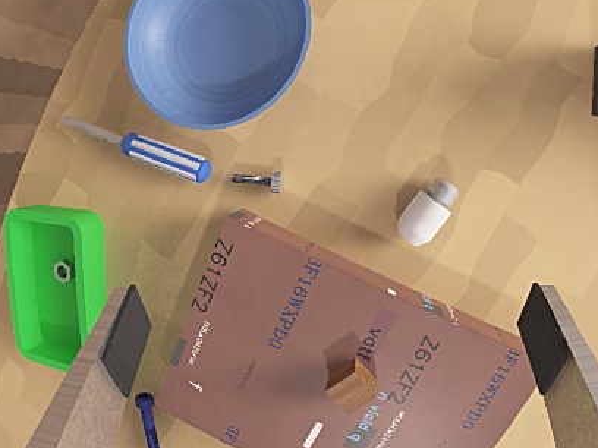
the screwdriver near column 150, row 151 z distance from camera: 295mm.
the bowl near column 217, row 34 camera range: 288mm.
the plug near column 427, row 213 depth estimate: 266mm.
the book near column 309, row 328 z distance from camera: 279mm.
viewer distance to the bolt near column 263, row 180: 293mm.
